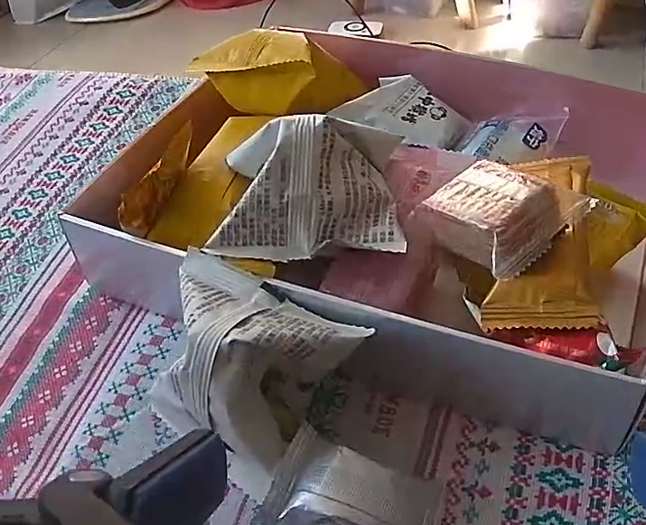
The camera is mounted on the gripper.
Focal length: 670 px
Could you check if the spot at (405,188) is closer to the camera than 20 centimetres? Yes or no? No
